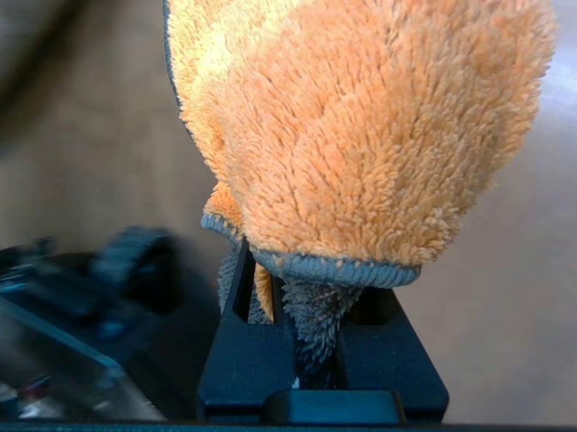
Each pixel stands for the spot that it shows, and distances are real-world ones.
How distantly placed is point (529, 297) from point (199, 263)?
0.429m

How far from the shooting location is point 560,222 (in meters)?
0.386

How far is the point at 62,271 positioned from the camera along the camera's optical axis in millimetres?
444

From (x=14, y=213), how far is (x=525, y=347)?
0.832 metres

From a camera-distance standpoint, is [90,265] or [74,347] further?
[90,265]

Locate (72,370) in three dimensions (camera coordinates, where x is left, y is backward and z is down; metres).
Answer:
(0.217, -0.375, 0.155)

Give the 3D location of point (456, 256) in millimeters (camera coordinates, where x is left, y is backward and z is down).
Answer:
(-186, -440, 45)

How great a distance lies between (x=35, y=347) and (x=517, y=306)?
1.698 ft

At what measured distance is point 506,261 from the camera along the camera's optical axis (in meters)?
0.422

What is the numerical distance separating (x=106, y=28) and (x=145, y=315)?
1.209 ft

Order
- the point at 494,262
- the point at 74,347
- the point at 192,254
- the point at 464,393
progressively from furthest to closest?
the point at 192,254 > the point at 464,393 > the point at 494,262 > the point at 74,347

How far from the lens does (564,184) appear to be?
14.66 inches

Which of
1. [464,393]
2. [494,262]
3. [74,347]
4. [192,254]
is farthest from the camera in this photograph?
[192,254]

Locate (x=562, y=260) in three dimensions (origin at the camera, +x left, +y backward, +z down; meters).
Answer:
(-0.274, -0.399, 0.045)

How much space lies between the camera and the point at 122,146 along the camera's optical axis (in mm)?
554

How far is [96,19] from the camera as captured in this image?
0.486m

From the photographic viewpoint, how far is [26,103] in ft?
1.900

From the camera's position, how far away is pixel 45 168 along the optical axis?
2.037ft

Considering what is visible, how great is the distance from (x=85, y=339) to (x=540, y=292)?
470mm

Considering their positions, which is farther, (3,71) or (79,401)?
(3,71)

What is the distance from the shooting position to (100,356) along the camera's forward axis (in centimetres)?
35.7

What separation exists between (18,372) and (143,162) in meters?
0.304
